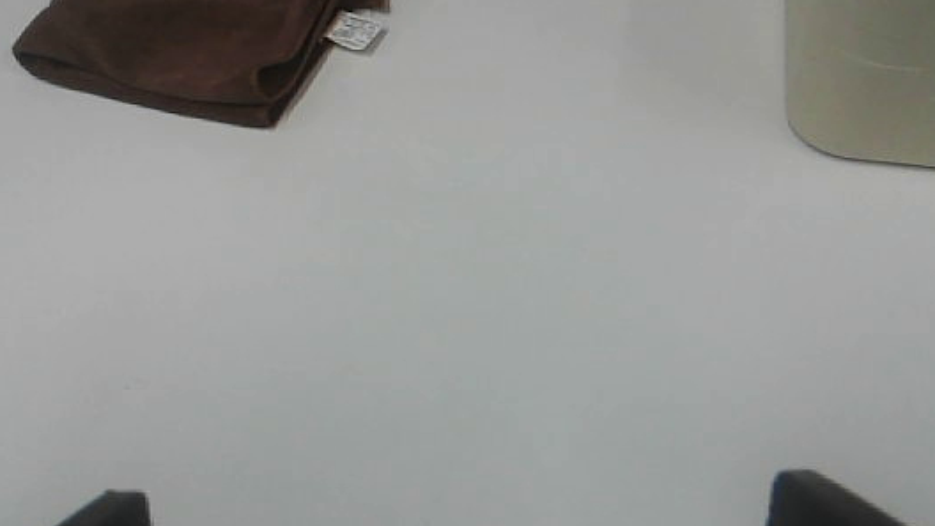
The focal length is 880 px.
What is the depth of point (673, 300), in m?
0.397
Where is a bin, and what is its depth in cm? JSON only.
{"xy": [900, 38], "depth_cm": 35.2}
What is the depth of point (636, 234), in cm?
41.6
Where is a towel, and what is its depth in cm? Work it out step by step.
Location: (202, 13)
Endpoints: (27, 25), (385, 25)
Size in pixels = 385 − 27 = 358 px
Actual size ≈ 19.7 cm
Distance from the camera = focal length × actual size / size in pixels = 880 × 19.7 / 358 = 48.4 cm
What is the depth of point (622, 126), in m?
0.452
